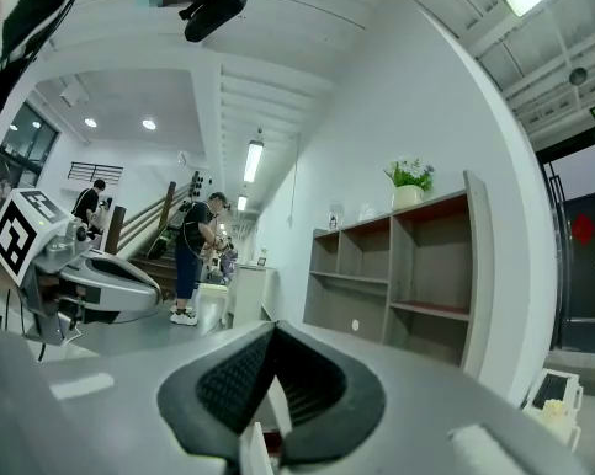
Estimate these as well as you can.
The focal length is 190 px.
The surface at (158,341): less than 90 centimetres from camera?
No.
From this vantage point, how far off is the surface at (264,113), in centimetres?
Approx. 219.7 centimetres.
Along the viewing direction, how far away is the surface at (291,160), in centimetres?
Approx. 267.2 centimetres.
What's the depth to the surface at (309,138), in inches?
Approx. 79.2 inches.
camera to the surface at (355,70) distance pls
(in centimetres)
Approx. 114.3 centimetres.
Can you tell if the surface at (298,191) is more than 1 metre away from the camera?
Yes.
